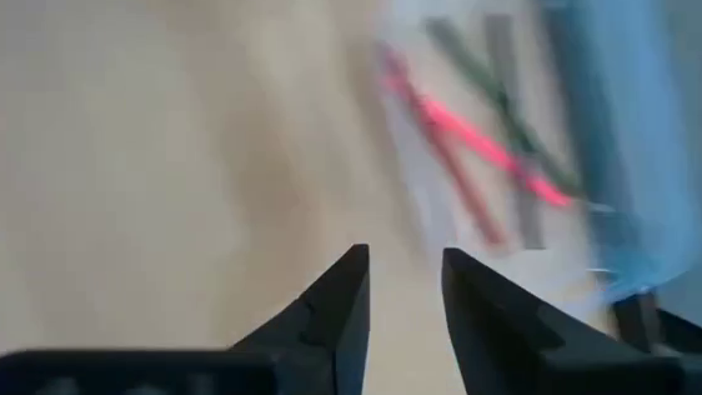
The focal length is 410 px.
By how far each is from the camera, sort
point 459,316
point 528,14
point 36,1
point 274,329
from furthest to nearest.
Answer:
point 528,14, point 36,1, point 459,316, point 274,329

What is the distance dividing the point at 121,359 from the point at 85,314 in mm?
278

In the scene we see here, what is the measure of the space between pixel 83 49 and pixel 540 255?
33.4 centimetres

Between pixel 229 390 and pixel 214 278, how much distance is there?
251 millimetres

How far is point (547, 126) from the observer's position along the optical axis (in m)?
0.29

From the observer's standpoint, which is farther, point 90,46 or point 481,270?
point 90,46

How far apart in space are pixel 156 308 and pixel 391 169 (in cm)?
18.0

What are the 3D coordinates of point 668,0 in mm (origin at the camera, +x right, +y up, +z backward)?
(231, 143, -284)

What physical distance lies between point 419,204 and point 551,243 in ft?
0.36

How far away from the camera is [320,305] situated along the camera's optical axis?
72 millimetres

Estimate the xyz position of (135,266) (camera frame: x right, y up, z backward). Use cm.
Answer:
(-13.7, -4.4, -26.3)

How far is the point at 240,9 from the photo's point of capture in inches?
9.84

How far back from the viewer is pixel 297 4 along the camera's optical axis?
0.834ft

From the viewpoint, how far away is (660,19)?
0.932 ft

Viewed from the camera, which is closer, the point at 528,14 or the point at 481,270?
the point at 481,270

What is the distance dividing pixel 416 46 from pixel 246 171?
0.455 ft

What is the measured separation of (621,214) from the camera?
0.29 metres

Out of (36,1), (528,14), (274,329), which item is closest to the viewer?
(274,329)

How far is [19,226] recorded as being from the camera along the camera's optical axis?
0.25 metres

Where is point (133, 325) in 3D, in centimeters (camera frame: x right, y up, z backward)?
(-14.2, -8.3, -26.8)

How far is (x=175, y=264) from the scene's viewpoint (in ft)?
0.87

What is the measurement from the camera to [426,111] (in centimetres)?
27.4

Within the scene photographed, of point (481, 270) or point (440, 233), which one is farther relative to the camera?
point (440, 233)
